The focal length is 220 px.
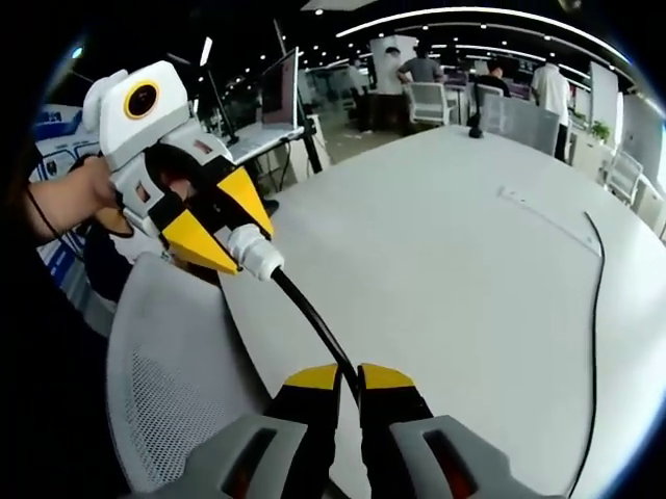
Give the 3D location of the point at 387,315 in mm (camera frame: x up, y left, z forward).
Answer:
(-71, -57, 264)

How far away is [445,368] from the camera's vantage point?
0.20 m

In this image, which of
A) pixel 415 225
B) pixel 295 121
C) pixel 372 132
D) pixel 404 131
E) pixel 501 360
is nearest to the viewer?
pixel 501 360

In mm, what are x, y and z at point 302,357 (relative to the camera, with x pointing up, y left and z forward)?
(-119, 48, 245)

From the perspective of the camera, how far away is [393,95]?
8.804 feet

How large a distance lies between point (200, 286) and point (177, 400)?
0.22 meters

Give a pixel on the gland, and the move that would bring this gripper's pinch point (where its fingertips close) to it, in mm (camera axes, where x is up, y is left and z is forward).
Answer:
(256, 253), offset (65, 46, -22)

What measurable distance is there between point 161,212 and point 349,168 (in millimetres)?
569

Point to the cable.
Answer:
(313, 312)

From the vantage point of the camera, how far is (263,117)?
26.07 inches

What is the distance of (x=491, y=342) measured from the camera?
0.20 meters

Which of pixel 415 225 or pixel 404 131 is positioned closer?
pixel 415 225

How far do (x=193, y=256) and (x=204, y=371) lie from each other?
20.6 cm

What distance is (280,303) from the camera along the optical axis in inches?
12.19

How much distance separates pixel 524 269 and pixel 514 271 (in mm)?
24

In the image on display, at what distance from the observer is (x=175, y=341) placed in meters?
0.21

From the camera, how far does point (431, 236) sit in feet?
1.14

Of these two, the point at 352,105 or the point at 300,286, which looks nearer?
the point at 300,286

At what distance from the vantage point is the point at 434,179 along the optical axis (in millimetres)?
478
